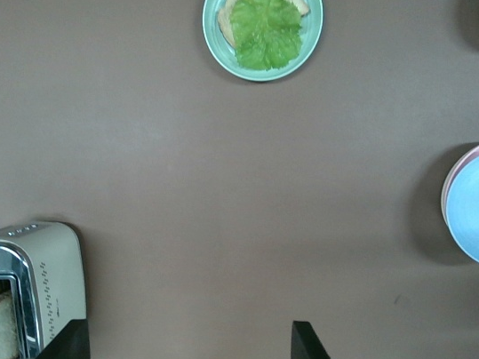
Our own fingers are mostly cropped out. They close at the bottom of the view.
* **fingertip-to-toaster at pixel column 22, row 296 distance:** 0.438 metres
